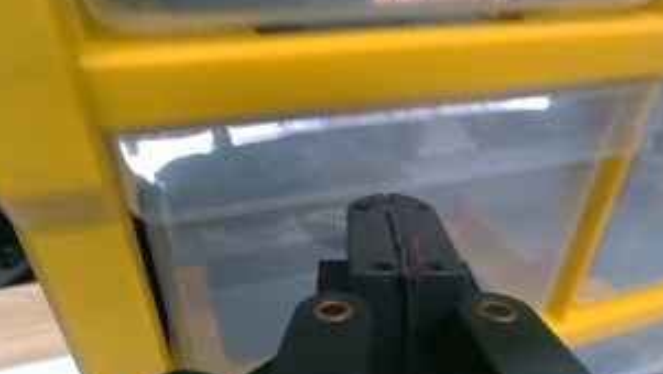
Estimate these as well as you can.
deeper object, the point at <113, 181> vs the point at <604, 82>:
the point at <604, 82>
the point at <322, 346> observed depth:
6.6 centimetres
deeper of the point at <331, 5> and the point at <653, 102>:
the point at <653, 102>
the point at <461, 89> camera range:
9.2 centimetres
range to the point at <593, 302>:
16.2 centimetres
